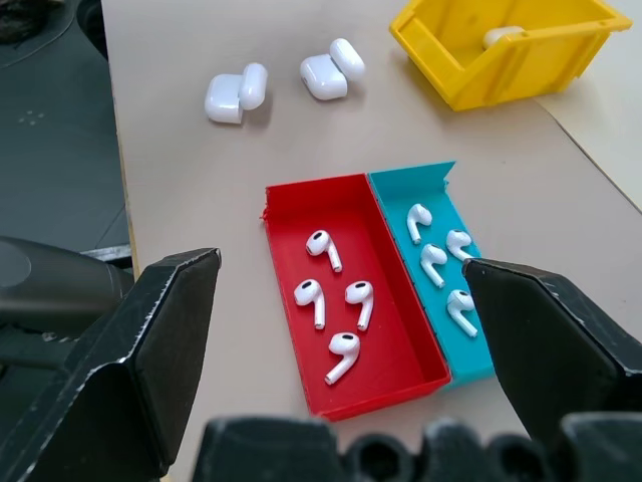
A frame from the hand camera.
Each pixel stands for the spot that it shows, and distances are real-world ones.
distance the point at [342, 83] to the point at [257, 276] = 197 mm
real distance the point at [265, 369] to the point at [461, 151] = 248 mm
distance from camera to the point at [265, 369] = 233 mm
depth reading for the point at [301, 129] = 353 mm
